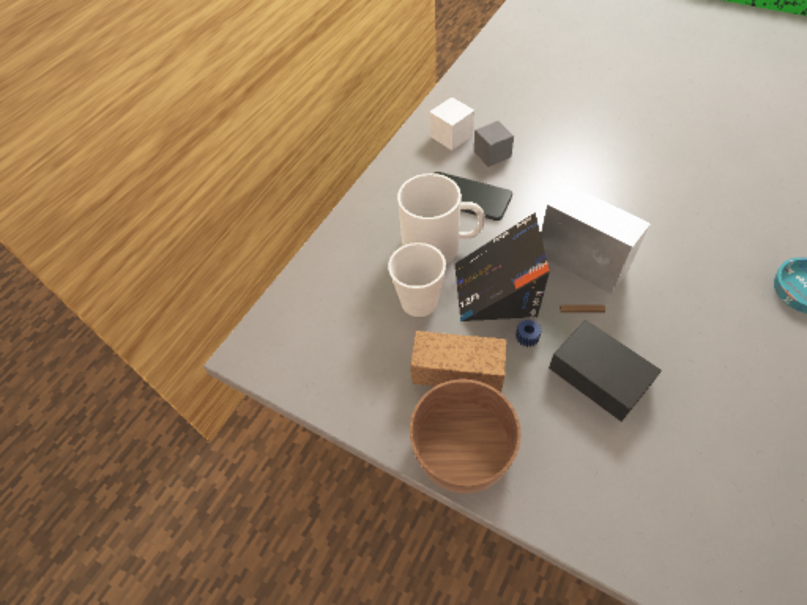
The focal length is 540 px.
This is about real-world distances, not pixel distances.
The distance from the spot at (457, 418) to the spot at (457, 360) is 75 millimetres.
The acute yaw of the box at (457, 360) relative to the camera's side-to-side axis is 8 deg.
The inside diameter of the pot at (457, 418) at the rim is 122 millimetres.
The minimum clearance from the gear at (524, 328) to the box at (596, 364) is 34 millimetres.
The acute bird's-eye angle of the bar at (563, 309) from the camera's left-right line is 2 deg.
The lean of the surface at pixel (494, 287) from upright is 46 deg.
